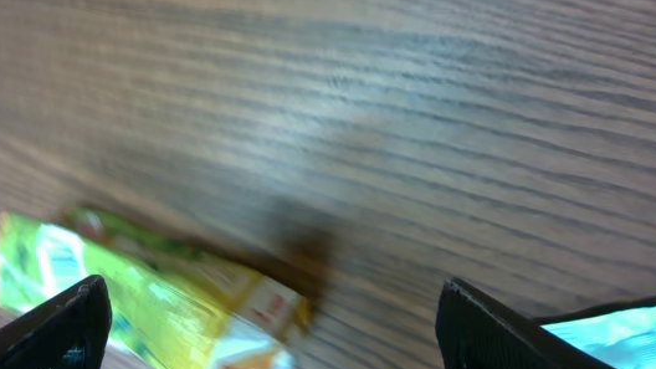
L/R offset to the packet at pixel 209,319 from the tips (m)? No need to be exact.
Taken left-right from the claw, the packet at pixel 209,319 is located 0.02 m left.
How far in front of the end effector tip, along its axis, is the packet at pixel 209,319 (m)? No need to be exact.
For the fingertips to be even with the packet at pixel 209,319, the arm must advance 0.04 m.
Given the wrist camera frame, should the end effector be moved up or down to point directly at the packet at pixel 209,319?
For the fingers to point right at the packet at pixel 209,319, the wrist-cam view says move down.
